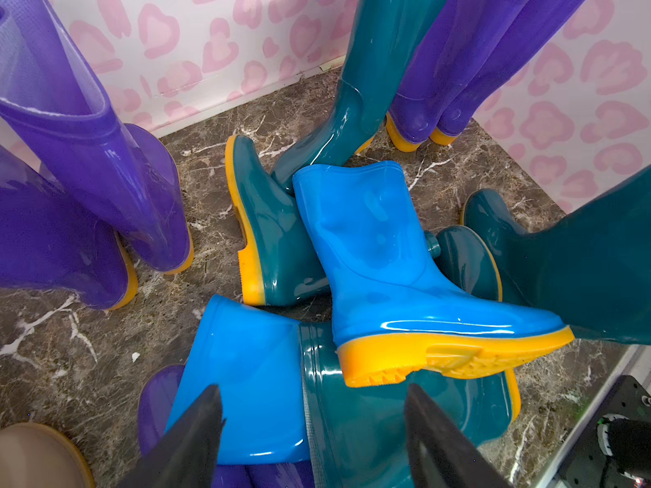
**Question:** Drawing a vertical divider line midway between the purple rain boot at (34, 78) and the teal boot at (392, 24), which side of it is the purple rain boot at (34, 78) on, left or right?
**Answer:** left

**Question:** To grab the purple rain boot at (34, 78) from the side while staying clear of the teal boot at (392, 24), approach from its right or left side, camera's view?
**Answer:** left

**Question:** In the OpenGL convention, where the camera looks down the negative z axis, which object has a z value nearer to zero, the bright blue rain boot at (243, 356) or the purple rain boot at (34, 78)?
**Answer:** the purple rain boot

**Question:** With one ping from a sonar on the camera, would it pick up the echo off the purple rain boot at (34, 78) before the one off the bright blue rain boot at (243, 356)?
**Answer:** yes

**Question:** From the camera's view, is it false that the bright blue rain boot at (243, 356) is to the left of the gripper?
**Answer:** no

